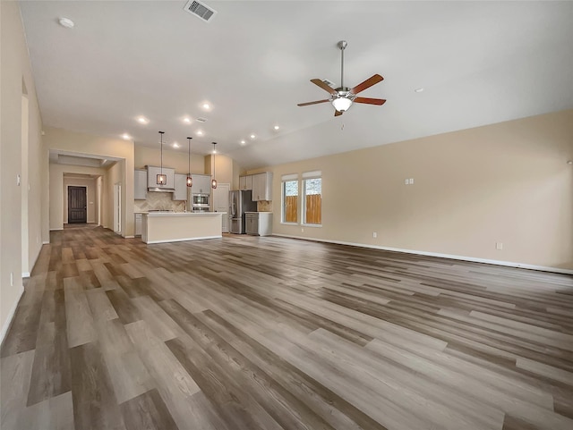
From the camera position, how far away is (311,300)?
9.48 feet

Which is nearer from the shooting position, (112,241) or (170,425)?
(170,425)

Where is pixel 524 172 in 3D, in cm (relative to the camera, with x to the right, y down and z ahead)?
(456, -82, 470)

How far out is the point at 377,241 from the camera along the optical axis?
6824mm

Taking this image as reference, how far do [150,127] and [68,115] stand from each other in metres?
1.76

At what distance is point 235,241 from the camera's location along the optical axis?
7.84 metres

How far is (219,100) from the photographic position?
510 cm

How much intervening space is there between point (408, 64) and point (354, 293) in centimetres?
354

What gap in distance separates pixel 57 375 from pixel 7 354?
23.7 inches

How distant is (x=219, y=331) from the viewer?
214 centimetres

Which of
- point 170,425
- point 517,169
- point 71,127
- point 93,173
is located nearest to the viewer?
point 170,425

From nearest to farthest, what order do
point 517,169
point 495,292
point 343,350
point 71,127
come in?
point 343,350 < point 495,292 < point 517,169 < point 71,127

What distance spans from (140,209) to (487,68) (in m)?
10.5

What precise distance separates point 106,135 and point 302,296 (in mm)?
8151

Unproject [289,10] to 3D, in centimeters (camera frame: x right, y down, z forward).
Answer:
(4, -229, 274)

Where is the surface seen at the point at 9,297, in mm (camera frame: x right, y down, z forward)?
(-2580, 767, 2279)

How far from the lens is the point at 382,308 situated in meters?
2.68

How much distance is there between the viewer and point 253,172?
1081cm

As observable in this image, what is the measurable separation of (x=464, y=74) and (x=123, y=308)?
234 inches

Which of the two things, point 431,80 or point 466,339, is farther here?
point 431,80

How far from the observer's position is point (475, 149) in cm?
523

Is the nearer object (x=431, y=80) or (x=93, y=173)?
(x=431, y=80)

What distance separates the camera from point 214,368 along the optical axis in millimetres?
1636
